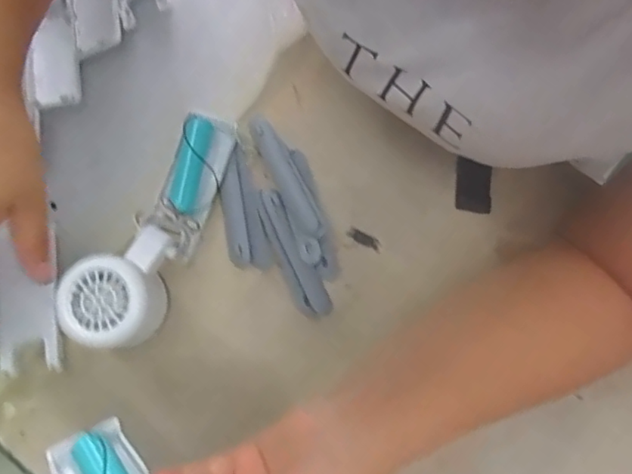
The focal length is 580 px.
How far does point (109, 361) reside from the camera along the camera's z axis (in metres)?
0.412

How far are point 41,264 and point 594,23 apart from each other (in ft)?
1.067

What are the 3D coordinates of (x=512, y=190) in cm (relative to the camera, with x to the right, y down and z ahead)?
(13.9, -3.3, 40.5)

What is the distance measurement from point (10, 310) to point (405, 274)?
0.268m

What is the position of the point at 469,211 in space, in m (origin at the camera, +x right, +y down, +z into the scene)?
(0.110, -0.018, 0.412)

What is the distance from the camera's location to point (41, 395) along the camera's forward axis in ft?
1.313

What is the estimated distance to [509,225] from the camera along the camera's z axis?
0.401 m

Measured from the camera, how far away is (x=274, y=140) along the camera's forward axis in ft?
1.365

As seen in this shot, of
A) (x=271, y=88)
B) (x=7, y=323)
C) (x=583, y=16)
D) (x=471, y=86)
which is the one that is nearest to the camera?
(x=583, y=16)

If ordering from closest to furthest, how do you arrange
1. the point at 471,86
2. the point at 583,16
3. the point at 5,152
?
the point at 583,16, the point at 471,86, the point at 5,152

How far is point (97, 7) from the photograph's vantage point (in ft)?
1.473

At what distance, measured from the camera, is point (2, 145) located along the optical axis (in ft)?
1.094

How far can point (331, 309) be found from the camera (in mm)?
403

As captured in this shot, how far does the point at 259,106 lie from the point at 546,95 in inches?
8.85

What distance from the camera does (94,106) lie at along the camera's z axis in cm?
42.6

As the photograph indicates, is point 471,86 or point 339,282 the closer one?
point 471,86

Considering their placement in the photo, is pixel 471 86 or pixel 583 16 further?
pixel 471 86

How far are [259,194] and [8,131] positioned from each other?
16.1 cm

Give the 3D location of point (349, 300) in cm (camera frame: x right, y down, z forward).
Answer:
(2.4, 4.5, 40.5)

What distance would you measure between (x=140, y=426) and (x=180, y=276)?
11.3cm

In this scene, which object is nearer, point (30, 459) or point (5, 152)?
point (5, 152)

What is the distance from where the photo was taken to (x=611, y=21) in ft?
0.746

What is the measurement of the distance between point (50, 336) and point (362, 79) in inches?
10.50
